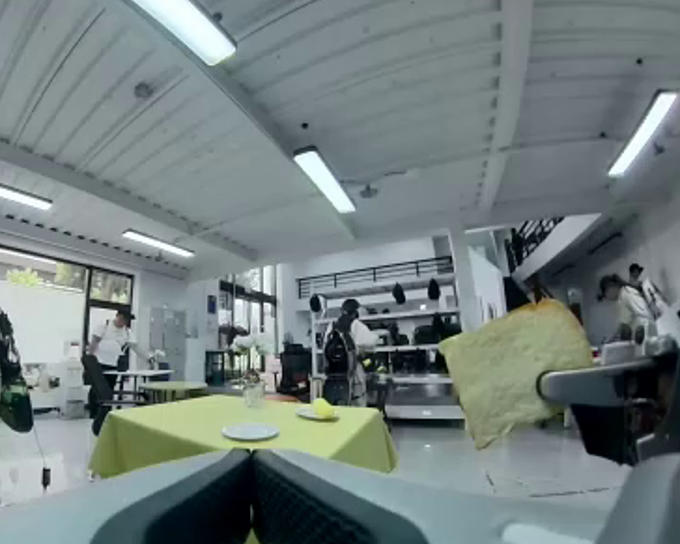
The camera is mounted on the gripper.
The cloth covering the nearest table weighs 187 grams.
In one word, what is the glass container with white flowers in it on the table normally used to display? Flowers
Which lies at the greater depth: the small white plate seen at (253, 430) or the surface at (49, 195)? The surface at (49, 195)
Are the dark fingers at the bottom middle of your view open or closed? Closed, with tips together
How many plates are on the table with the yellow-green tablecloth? There are two plates on the table.
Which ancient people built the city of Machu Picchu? The Inca built Machu Picchu.
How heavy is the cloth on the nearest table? 187 grams
